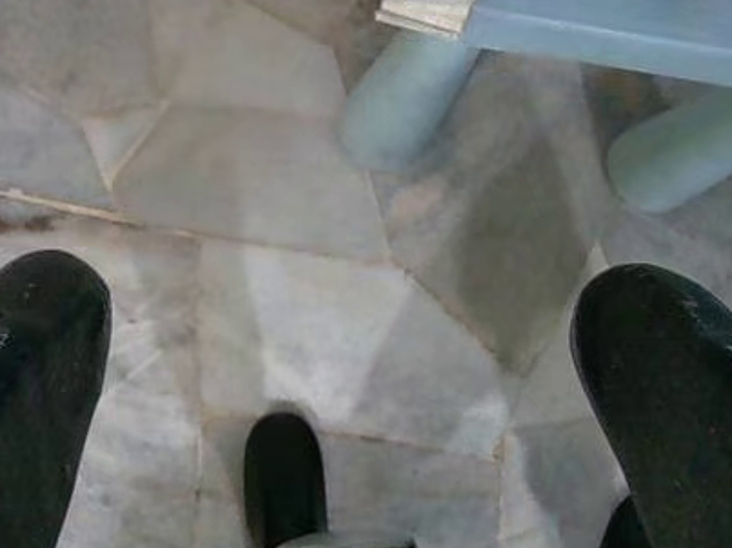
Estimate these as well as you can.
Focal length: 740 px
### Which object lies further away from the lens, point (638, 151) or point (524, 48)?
Point (638, 151).

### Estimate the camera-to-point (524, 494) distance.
0.704 meters.

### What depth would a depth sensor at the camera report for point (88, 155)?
0.672 meters.

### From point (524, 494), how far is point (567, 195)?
0.287 meters.

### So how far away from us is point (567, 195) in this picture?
0.739 meters.

